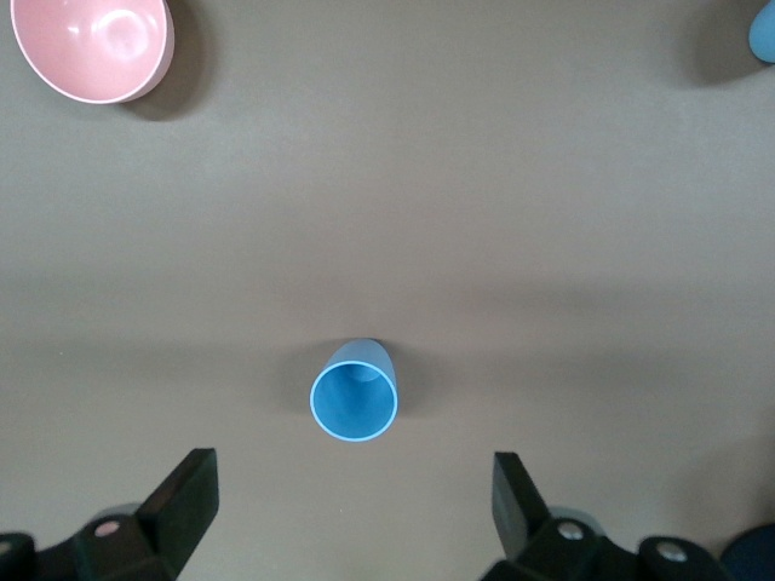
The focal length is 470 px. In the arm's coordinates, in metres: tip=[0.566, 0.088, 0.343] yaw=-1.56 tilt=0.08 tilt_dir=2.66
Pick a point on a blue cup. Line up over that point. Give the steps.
Blue cup: pixel (354, 396)
Going straight down, the gripper lands at: (389, 288)
Offset right in the image ≈ -0.036 m
Offset up in the image ≈ -0.108 m
Image right, in the arm's axes = (cos(yaw), sin(yaw)) = (cos(-1.56), sin(-1.56)) = (0.011, -1.000)
Image up, in the arm's axes = (-sin(yaw), cos(yaw)) = (1.000, 0.011)
Move = offset right × image right + offset up × image up = -0.036 × (0.011, -1.000) + (-0.108) × (1.000, 0.011) = (-0.108, 0.035) m
Goal = tip + move = (0.566, 0.088) + (-0.108, 0.035) = (0.458, 0.123) m
Length of the move = √((-0.108)² + 0.035²) = 0.114 m
Lined up before moving (within 0.02 m)? 0.114 ≥ 0.02, so no
